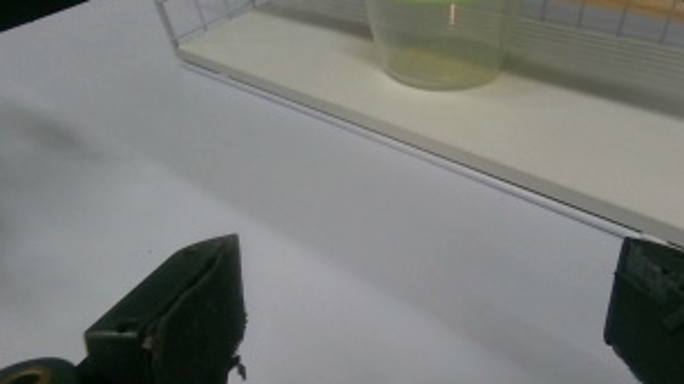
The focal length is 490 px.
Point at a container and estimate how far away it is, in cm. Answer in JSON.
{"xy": [441, 18], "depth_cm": 24.4}
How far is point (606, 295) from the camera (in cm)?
18.9
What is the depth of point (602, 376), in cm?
16.6
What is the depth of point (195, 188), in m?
0.258
